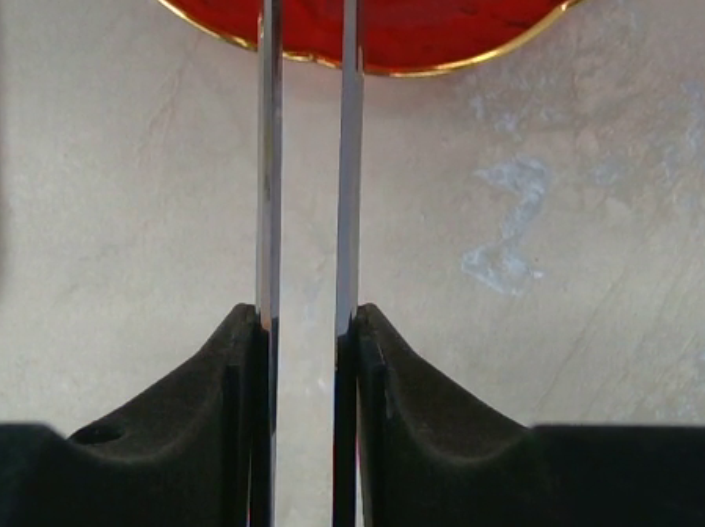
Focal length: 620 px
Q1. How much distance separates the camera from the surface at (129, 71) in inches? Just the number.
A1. 9.2

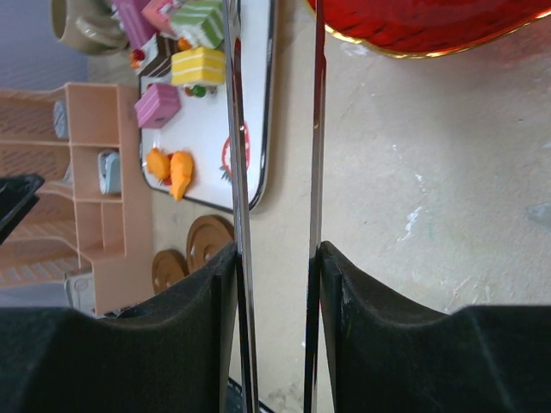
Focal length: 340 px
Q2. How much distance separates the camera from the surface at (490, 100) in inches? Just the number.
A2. 7.6

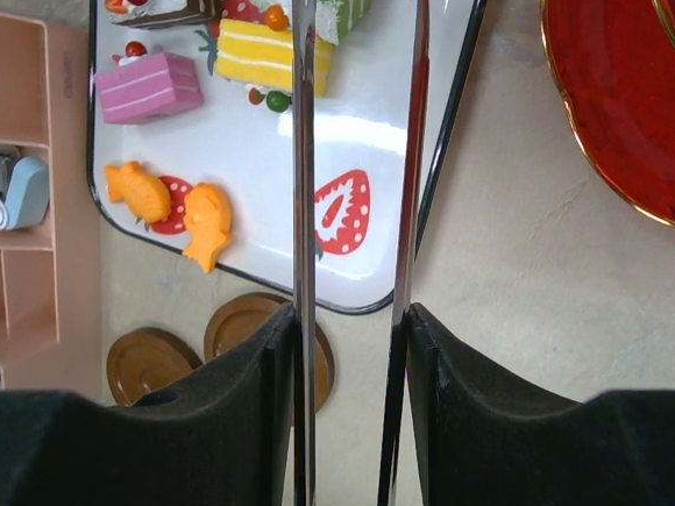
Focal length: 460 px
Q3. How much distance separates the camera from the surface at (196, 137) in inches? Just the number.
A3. 13.2

